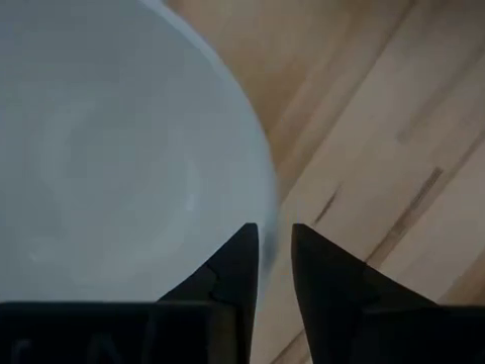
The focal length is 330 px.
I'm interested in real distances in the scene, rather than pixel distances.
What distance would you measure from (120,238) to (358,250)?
13.4 centimetres

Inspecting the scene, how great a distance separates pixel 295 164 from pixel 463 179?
9.0 centimetres

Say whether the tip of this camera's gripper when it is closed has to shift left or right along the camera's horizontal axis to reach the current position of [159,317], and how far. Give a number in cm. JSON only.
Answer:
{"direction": "left", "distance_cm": 2.2}

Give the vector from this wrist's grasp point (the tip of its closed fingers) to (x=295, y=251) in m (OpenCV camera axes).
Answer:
(0.003, 0.000, -0.012)

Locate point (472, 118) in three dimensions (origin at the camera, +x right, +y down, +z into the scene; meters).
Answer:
(0.117, -0.032, 0.162)

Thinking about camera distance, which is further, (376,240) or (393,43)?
(376,240)

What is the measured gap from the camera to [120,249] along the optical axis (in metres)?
0.19

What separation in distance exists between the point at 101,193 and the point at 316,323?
0.463 feet

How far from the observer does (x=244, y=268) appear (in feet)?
0.24

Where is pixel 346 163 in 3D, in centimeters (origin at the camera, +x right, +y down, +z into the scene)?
(5.4, -1.0, 17.1)

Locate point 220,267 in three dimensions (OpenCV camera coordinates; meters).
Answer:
(-0.005, 0.019, 0.073)

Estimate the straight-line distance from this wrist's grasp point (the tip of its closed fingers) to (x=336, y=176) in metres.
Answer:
0.08

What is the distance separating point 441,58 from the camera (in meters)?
0.16

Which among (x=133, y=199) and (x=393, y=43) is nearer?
(x=393, y=43)

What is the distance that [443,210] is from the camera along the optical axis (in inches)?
6.90

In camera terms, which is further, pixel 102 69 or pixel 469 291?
pixel 469 291

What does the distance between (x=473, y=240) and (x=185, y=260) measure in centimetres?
16.2

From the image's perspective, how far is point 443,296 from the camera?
18.9 centimetres

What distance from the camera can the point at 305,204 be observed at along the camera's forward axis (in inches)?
6.97

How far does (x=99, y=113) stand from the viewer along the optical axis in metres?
0.17

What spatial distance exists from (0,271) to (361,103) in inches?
8.22

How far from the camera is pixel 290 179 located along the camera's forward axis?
0.17 meters

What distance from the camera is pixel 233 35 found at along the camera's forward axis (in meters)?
0.16

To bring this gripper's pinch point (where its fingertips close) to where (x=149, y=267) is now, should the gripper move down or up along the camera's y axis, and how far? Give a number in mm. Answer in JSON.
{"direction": "down", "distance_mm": 28}

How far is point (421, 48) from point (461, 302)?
14.7cm
